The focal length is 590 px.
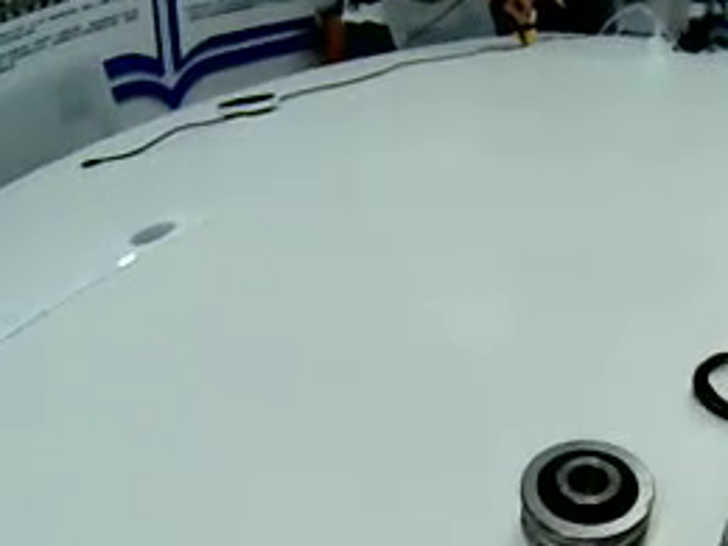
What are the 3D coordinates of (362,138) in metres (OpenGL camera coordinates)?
(-0.006, 0.143, -0.629)

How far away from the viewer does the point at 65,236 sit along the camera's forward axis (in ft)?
1.716

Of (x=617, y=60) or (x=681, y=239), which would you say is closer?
(x=681, y=239)

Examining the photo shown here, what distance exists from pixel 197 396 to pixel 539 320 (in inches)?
6.56

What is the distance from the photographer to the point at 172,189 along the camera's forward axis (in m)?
0.579

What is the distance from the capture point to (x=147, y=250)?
442mm

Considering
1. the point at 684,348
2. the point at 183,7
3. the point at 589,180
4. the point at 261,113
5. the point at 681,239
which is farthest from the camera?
the point at 183,7

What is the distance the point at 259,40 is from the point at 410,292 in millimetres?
2366

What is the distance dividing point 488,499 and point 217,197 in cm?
40.8

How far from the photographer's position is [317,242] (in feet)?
1.307

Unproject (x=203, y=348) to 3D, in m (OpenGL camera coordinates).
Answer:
(-0.086, -0.036, -0.303)

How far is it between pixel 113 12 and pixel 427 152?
1.894m

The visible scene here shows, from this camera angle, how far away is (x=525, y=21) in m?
1.285

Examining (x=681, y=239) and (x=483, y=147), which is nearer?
(x=681, y=239)

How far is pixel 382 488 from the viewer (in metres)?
0.199

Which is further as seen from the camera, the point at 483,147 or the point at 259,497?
the point at 483,147

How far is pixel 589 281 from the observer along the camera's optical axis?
0.301m

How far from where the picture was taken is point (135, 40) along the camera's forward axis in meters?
2.010

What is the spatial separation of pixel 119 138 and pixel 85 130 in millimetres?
110

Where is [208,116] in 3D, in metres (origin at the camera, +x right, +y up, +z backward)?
(-0.257, 0.247, -0.904)

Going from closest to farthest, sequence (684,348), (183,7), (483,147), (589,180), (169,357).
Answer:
(684,348) < (169,357) < (589,180) < (483,147) < (183,7)

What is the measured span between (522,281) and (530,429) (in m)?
0.116

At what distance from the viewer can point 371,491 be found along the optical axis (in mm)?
199
